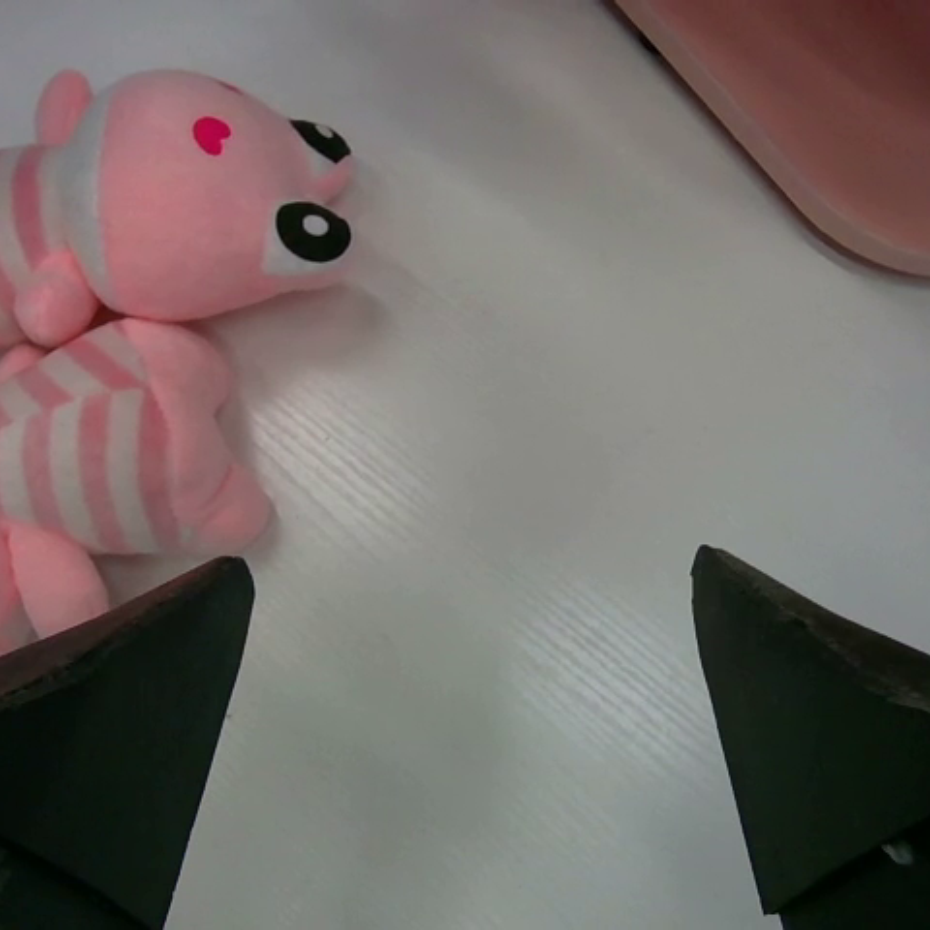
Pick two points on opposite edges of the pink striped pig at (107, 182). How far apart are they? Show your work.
Actual size ~ 8.3 cm
Opposite edges: (101, 93), (116, 311)
Size in pixels = sqrt((116 - 101)**2 + (311 - 93)**2) = 219 px
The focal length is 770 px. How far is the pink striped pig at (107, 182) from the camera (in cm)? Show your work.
Distance = focal length * actual size / size in pixels = 770 * 8.3 / 219 = 29.2 cm
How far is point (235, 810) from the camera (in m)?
0.30
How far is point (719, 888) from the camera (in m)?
0.30
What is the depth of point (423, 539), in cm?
33.1
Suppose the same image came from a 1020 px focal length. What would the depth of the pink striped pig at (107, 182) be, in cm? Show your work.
Distance = focal length * actual size / size in pixels = 1020 * 8.3 / 219 = 38.7 cm
